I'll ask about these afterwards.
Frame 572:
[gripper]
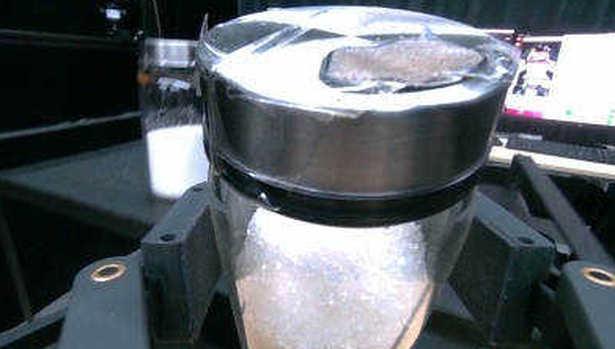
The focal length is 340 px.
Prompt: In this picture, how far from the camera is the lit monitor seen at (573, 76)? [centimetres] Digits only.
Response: 156.4

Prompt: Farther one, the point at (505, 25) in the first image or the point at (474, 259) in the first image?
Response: point at (505, 25) in the first image

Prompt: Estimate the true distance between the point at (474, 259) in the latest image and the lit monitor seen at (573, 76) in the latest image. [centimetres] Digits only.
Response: 193.7

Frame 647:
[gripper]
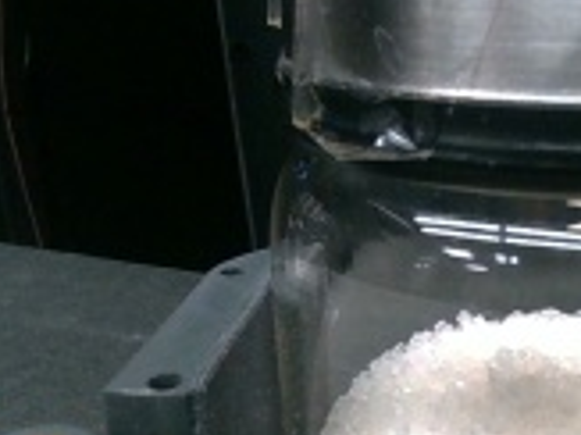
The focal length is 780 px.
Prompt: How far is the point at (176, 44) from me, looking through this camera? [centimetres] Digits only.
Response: 121.4

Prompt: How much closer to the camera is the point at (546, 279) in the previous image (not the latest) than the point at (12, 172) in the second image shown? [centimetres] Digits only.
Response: 123.5

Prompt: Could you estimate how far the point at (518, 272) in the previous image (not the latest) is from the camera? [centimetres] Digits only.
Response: 7.1

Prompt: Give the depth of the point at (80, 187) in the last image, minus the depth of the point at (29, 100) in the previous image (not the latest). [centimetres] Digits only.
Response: 35.2

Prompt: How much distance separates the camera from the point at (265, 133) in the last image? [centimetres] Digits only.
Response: 171.3

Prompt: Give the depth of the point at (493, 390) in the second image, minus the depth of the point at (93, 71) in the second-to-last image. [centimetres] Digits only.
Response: -111.3

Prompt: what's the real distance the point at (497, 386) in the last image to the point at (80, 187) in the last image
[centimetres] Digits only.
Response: 134.0

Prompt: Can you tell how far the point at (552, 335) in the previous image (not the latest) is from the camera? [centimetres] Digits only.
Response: 6.6

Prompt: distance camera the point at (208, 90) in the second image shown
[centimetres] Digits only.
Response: 122.5

